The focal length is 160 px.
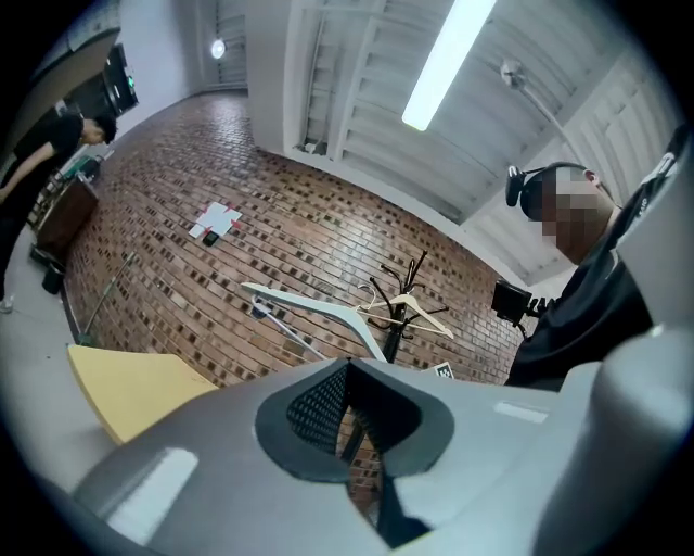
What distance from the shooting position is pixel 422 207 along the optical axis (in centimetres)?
142.7

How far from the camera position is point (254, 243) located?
933mm

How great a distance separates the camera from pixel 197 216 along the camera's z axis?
0.905 metres

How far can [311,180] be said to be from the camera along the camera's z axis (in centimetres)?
125.0

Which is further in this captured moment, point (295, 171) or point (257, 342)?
point (295, 171)

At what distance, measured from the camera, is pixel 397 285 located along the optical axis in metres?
1.036

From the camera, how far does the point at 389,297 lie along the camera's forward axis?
991 mm

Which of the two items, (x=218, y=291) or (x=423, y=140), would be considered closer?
(x=218, y=291)

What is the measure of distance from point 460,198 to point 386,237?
3.445 feet

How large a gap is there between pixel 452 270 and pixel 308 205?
49.02 inches

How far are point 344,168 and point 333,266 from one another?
105.9cm

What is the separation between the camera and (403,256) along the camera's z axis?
3.735 ft

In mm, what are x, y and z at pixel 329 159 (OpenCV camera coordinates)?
(-159, -1171, 1428)

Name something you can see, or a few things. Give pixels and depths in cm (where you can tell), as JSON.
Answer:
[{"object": "white hanger", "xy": [316, 305]}, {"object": "rack", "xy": [400, 316], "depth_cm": 67.8}]

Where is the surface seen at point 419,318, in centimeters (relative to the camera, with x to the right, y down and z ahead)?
(47.1, 26.9, 97.6)

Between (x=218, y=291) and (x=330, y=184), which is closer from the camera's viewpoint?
(x=218, y=291)

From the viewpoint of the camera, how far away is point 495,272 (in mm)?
1380

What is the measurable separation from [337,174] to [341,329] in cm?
131.2
